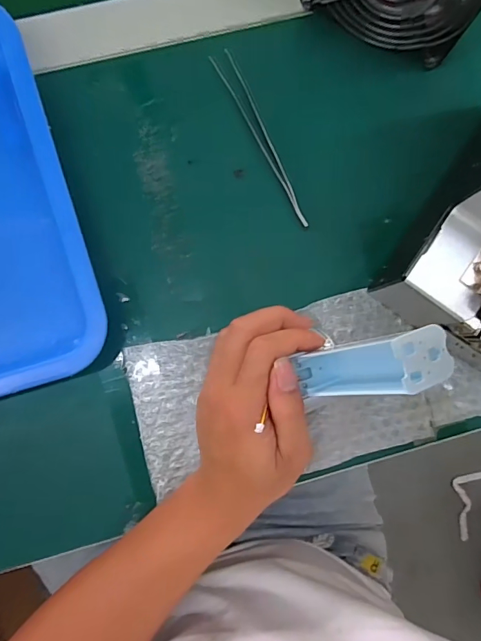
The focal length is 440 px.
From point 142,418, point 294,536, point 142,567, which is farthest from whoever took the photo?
point 294,536

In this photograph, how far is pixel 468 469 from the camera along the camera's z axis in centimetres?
111.2

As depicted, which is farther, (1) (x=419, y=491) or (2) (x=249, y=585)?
(1) (x=419, y=491)

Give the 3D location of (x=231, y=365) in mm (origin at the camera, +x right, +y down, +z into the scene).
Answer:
(-5, 28, 268)

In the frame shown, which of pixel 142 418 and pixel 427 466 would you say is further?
pixel 427 466

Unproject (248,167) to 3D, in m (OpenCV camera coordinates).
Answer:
(0.007, -0.116, 0.346)

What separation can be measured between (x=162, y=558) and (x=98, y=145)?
302mm

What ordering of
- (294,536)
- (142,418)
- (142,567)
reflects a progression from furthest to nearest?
(294,536)
(142,418)
(142,567)

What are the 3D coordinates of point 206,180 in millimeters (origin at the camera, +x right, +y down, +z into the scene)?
(-26, -105, 345)

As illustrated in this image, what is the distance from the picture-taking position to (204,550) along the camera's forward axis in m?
0.288

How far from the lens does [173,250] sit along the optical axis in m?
0.343

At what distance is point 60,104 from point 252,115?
0.481ft

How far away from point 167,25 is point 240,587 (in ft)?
1.503

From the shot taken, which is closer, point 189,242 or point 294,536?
point 189,242

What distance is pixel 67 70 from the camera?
0.355 metres

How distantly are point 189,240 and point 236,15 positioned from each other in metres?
0.186

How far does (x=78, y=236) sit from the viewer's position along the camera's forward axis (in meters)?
0.309

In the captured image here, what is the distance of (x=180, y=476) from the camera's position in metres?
0.329

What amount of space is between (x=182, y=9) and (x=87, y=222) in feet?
0.610

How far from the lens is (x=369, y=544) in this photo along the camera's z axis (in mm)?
485

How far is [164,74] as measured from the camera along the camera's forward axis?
347 millimetres

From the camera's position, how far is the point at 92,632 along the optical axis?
11.17 inches

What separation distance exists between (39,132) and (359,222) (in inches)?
9.22
